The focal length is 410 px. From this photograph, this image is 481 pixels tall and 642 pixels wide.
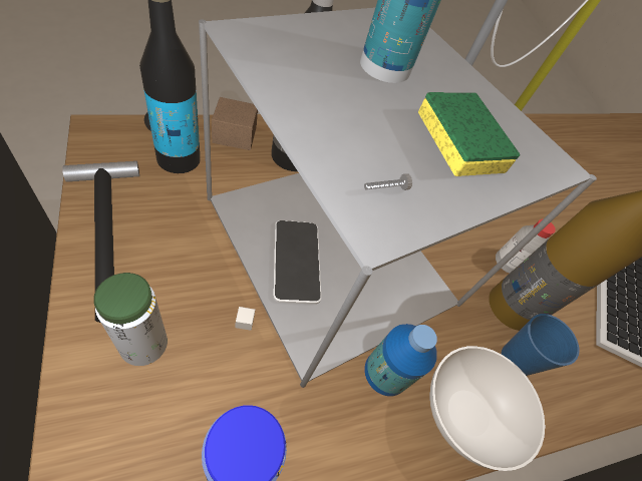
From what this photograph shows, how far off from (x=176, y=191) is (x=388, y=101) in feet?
1.38

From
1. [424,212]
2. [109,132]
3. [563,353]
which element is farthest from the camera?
[109,132]

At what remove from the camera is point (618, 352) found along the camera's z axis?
0.68 meters

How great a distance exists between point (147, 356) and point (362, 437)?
0.966 ft

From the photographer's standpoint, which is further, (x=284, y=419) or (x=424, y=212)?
(x=284, y=419)

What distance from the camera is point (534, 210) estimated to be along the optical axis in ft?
2.80

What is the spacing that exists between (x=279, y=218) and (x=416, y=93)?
1.083 feet

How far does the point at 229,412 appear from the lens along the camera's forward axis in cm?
42.1

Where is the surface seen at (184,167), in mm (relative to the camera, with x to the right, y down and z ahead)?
(-241, -128, 719)

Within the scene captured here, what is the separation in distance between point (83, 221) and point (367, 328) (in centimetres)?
46.9

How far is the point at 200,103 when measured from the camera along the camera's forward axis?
2.03 metres

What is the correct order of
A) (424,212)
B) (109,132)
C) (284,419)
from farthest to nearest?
(109,132) > (284,419) > (424,212)

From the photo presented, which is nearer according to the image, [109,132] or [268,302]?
[268,302]

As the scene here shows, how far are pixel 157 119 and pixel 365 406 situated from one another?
20.67 inches

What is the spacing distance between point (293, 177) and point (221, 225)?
0.562ft

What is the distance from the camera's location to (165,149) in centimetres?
68.2

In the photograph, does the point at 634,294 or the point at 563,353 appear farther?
the point at 634,294

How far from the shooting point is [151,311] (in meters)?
0.45

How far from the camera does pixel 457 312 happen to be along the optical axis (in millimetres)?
675

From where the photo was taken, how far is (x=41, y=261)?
2.968 ft

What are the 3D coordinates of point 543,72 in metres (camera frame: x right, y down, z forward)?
(0.465, -0.351, 0.854)

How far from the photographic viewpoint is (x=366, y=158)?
38.2 centimetres

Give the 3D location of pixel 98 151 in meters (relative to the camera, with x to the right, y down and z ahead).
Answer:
(-0.391, -0.156, 0.719)
